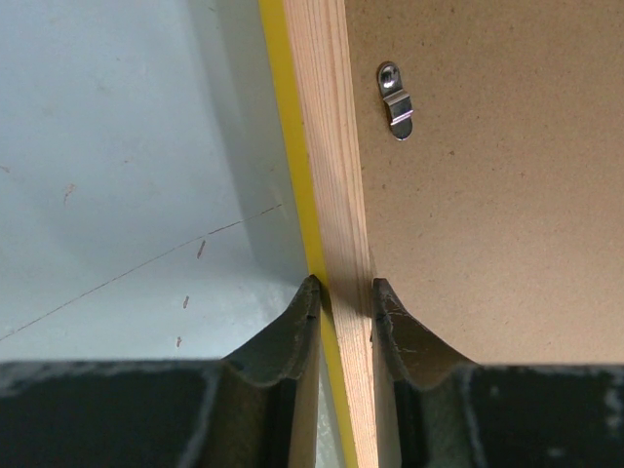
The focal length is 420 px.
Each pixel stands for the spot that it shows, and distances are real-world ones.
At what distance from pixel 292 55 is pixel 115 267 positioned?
0.077 metres

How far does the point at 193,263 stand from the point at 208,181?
2.7 centimetres

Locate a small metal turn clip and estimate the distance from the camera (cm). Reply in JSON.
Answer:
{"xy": [395, 100], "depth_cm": 12.8}

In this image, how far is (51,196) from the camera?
0.367ft

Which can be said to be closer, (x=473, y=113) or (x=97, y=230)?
(x=97, y=230)

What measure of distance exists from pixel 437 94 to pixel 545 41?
0.152 ft

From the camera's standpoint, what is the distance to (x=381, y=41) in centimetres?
11.9

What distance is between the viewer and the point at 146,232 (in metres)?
0.124

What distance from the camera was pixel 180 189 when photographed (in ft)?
0.402

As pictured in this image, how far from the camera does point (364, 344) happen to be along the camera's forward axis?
158mm

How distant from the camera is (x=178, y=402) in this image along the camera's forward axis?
3.3cm

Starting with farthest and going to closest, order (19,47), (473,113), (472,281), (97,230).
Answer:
(472,281), (473,113), (97,230), (19,47)

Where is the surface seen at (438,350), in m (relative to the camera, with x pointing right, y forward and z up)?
(0.025, 0.081, -0.023)

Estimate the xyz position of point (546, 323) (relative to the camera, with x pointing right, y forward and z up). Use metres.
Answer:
(0.129, 0.218, -0.049)

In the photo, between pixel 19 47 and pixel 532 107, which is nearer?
pixel 19 47

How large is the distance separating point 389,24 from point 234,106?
0.163 feet

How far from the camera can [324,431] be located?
19.2 centimetres

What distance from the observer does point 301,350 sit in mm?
85
